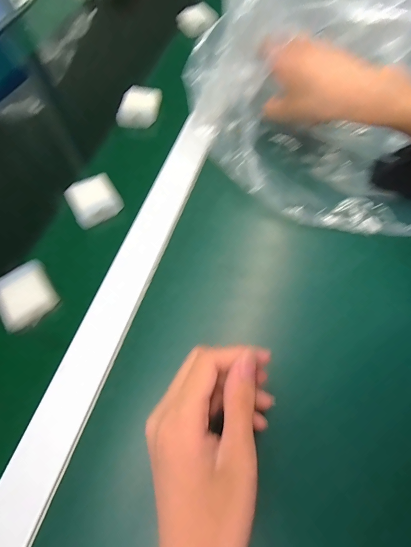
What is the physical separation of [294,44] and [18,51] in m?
0.544

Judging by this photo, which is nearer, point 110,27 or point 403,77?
point 403,77

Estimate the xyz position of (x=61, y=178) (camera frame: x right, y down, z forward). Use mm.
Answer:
(-375, -249, 800)

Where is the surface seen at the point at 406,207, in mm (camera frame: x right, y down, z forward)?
(204, -68, 311)

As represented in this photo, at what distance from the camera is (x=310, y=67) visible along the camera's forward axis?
28.4 centimetres

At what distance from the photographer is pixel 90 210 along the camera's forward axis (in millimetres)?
323

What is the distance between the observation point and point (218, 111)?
0.316 meters

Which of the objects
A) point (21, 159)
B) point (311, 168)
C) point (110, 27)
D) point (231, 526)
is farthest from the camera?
point (110, 27)

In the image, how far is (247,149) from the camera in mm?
313

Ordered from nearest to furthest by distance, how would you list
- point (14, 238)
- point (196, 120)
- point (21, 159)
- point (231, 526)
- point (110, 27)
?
point (231, 526), point (196, 120), point (14, 238), point (21, 159), point (110, 27)

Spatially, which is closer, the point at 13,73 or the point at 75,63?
the point at 13,73

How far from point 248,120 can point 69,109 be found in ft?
2.019

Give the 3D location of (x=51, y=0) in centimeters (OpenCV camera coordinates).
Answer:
(-32.3, -57.4, 63.9)

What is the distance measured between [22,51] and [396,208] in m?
0.690

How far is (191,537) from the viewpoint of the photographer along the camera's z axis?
158mm

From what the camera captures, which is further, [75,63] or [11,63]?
[75,63]

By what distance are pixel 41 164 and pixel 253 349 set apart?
0.784 metres

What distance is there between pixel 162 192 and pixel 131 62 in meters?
1.280

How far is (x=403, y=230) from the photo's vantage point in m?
0.303

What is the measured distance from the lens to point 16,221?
0.543 meters

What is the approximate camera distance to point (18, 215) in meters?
0.546

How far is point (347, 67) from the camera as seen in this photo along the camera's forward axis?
0.279 metres

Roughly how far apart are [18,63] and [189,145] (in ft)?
1.551
